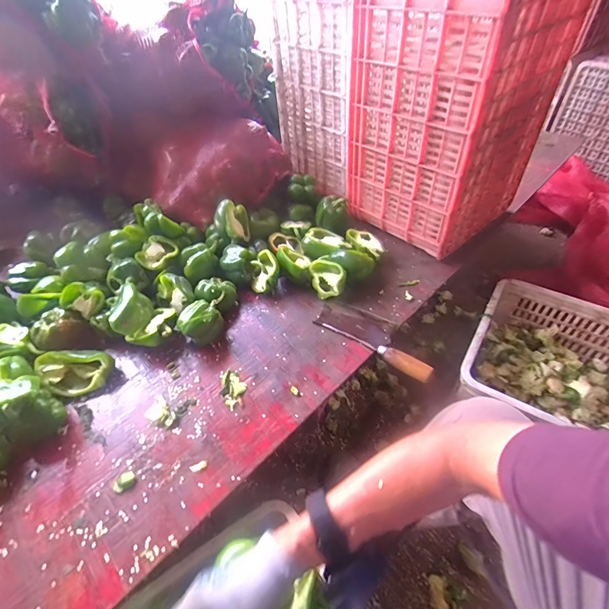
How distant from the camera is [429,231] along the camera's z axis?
828 millimetres

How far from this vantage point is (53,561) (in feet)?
1.533

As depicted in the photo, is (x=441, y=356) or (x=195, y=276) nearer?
(x=195, y=276)

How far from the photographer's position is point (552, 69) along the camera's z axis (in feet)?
2.691

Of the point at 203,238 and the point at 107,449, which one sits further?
the point at 203,238

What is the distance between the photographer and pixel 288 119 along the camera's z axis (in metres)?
1.039

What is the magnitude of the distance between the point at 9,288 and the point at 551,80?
134.7 centimetres

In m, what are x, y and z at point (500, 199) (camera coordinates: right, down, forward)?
(0.495, -0.266, 0.904)

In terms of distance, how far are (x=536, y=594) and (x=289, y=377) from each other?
0.430 meters

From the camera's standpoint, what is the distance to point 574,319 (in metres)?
0.870

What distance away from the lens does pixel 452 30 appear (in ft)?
2.123

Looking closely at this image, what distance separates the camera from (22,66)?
83.1cm

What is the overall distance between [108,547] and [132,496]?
6.2 centimetres

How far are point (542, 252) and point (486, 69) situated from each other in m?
0.858

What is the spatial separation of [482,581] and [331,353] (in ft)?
1.852

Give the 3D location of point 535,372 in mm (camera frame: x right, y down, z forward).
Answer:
(541, 159, 839)

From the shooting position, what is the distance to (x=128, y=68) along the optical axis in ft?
2.976

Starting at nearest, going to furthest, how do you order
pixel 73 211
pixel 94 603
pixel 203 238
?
1. pixel 94 603
2. pixel 203 238
3. pixel 73 211

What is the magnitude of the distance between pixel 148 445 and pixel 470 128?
0.799 meters

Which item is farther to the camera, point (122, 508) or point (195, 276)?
point (195, 276)

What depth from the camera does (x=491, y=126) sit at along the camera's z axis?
2.357ft

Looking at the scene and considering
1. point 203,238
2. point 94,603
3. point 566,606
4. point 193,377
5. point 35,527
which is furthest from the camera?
point 203,238

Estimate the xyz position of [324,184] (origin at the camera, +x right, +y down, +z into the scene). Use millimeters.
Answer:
(59, -348, 1040)
